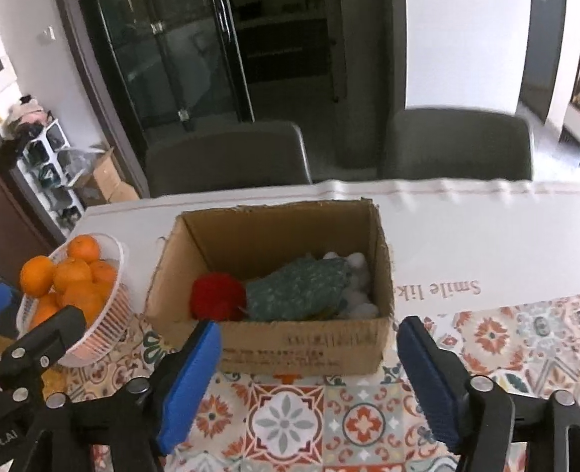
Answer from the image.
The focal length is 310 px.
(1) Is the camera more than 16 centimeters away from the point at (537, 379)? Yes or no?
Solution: yes
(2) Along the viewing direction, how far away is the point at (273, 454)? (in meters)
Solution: approx. 0.293 meters
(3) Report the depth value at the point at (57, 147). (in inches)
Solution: approx. 54.9 inches
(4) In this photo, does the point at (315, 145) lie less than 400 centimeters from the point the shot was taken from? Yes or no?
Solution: yes
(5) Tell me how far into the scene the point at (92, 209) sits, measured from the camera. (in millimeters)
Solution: approx. 711 millimeters
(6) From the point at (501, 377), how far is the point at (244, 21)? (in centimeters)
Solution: approx. 326.4 centimeters
